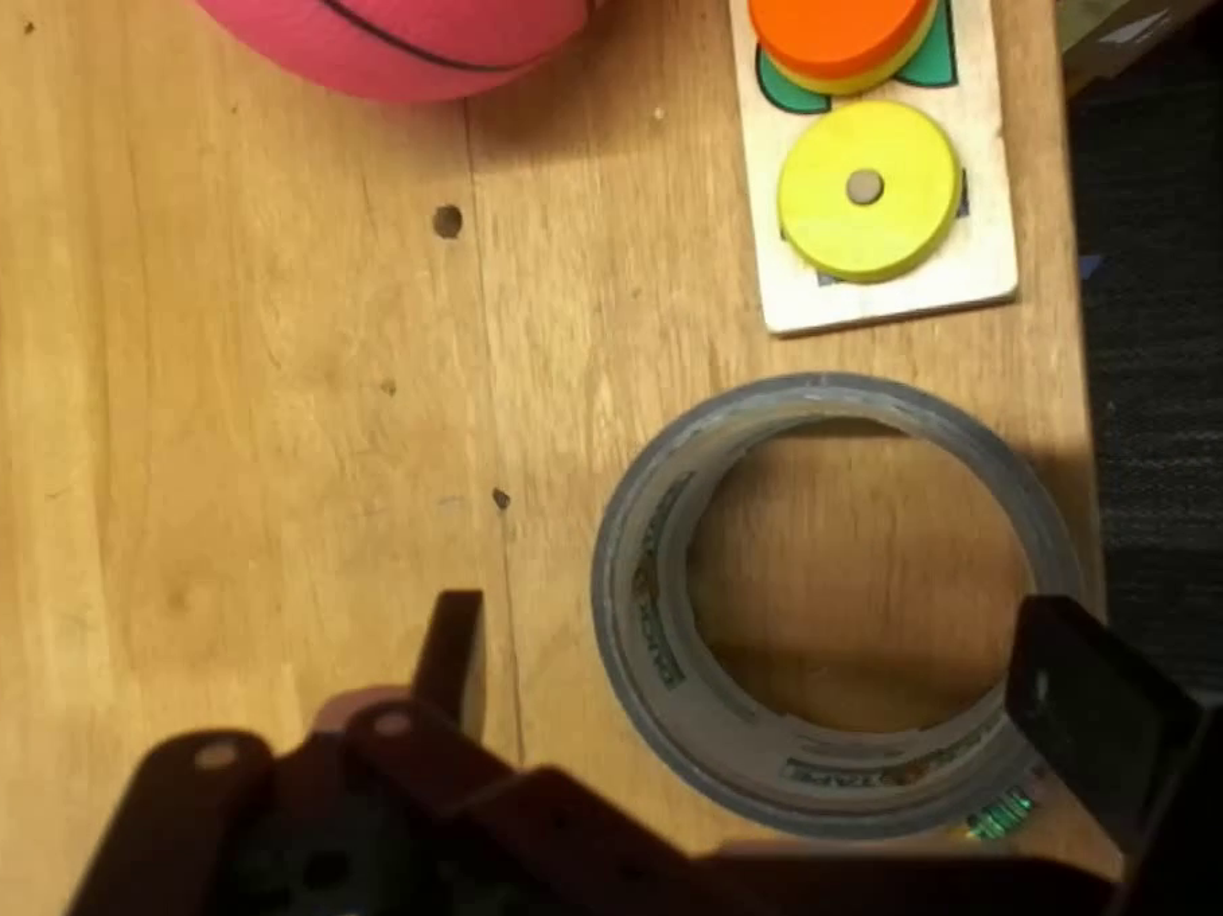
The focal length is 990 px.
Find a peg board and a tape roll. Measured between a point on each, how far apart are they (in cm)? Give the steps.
Peg board: pixel (946, 85), depth ≈ 20.7 cm
Tape roll: pixel (821, 782), depth ≈ 20.1 cm
Gap across the image ≈ 14.7 cm
Depth gap = 20.7 − 20.1 = 0.6 cm
Straight-line distance = √(gap across the image² + depth gap²) = √(14.7² + 0.6²) = 14.7 cm
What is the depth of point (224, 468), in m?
0.309
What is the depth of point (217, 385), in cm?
30.8
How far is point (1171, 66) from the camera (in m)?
0.958
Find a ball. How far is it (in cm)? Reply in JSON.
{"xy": [378, 49], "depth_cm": 19.4}
